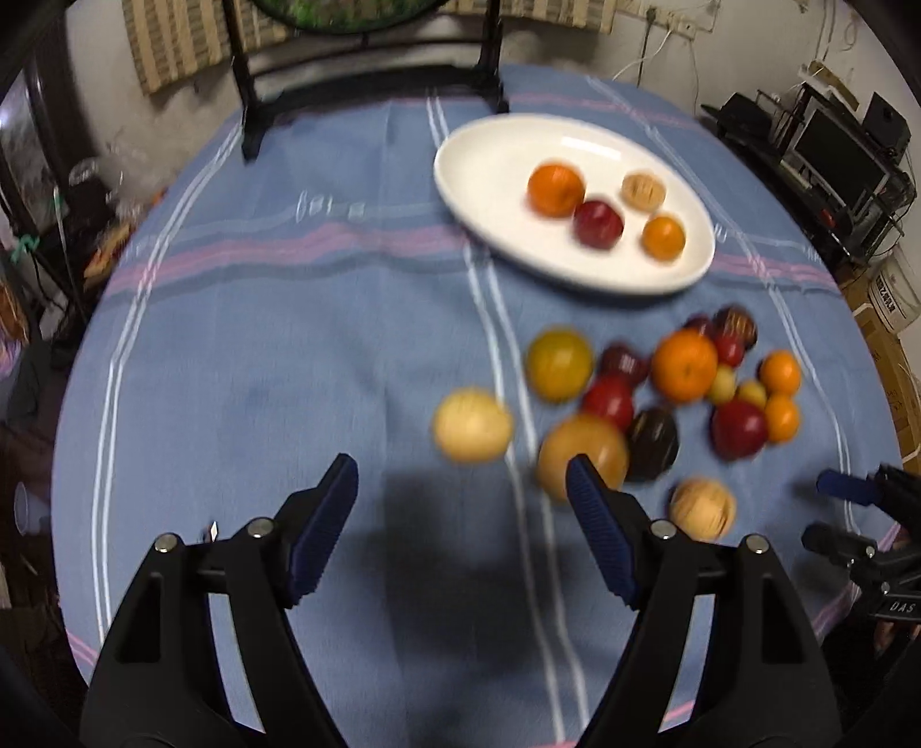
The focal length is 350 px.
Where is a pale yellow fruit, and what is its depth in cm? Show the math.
Position in the image: (471, 427)
Endpoints: (443, 399), (500, 456)
Size in pixels = √((500 - 443)² + (456 - 399)²) = 81 px
True size ≈ 3.8 cm
Depth = focal length × true size / size in pixels = 350 × 3.8 / 81 = 16.4 cm
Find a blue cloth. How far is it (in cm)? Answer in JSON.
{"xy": [299, 305], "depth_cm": 22.1}
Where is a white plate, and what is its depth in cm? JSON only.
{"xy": [487, 159], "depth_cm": 29.6}
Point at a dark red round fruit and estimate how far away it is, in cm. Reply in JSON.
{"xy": [599, 224], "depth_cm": 22.7}
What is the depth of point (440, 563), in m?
0.152
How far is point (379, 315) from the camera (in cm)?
22.0
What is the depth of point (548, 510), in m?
0.167
